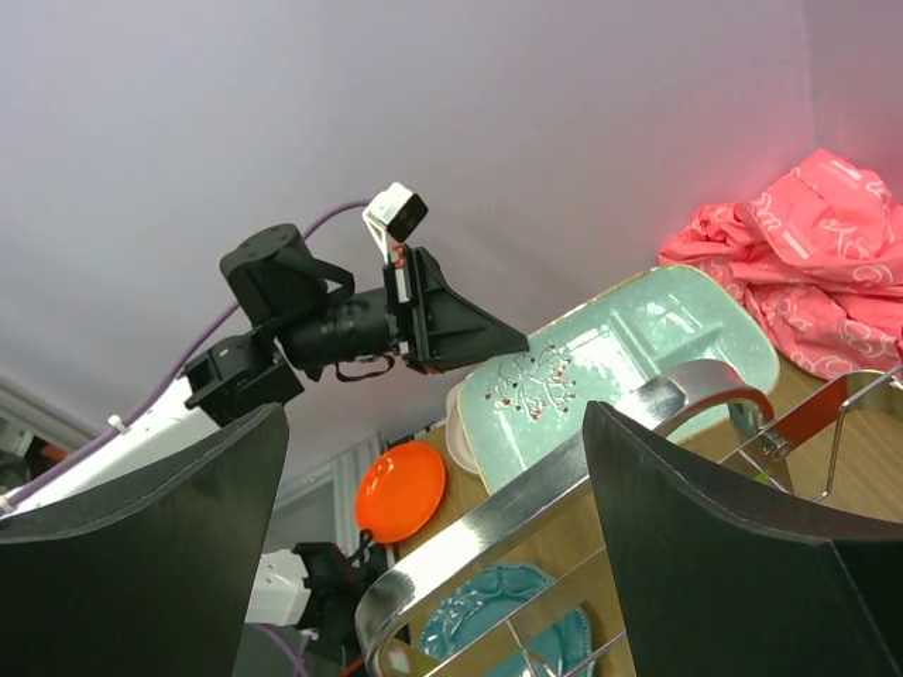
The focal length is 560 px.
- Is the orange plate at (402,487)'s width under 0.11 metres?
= No
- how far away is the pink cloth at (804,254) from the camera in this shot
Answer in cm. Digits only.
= 57.2
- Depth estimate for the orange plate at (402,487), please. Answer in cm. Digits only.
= 79.0
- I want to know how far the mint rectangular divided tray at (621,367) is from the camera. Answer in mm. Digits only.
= 407
